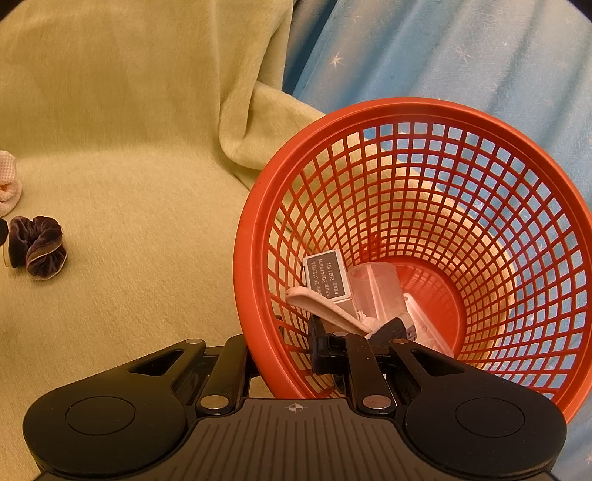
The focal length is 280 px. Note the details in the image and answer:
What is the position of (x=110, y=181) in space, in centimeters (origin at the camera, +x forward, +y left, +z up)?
(30.0, 25.7, 10.3)

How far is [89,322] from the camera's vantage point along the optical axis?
0.568 feet

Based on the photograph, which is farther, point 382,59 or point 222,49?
point 382,59

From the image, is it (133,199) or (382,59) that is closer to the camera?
(133,199)

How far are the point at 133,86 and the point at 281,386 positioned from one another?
35.2 cm

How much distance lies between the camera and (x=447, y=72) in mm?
342

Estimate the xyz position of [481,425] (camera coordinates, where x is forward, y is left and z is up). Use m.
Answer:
(0.040, -0.040, -0.037)

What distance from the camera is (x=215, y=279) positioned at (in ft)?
0.945

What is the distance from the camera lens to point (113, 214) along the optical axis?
270mm

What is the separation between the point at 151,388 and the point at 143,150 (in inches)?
14.27

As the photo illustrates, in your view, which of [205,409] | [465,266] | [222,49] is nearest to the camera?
[205,409]

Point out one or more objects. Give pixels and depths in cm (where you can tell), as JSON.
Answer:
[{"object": "orange mesh basket", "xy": [259, 222]}, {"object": "blue starred curtain", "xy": [444, 48], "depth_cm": 32.9}, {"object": "small grey box", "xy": [328, 278]}, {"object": "clear plastic cup", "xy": [377, 289]}]

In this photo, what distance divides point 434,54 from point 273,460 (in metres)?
0.570

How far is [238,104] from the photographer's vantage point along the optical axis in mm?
369

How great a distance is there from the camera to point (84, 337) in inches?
6.37

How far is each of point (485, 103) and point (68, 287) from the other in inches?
23.43

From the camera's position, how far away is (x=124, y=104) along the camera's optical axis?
0.246 m

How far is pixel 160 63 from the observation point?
240mm
